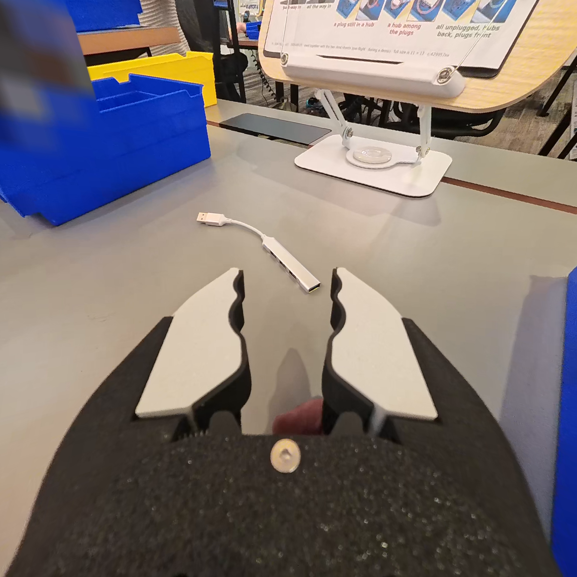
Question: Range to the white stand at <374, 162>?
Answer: 386 millimeters.

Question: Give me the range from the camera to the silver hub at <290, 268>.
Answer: 245 millimeters.

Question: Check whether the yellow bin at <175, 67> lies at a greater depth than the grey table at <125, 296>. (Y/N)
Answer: Y.

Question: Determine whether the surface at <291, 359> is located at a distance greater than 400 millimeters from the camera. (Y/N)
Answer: N.

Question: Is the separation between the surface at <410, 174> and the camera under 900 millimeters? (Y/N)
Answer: Y.

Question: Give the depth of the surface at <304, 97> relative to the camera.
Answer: 3221 millimeters.

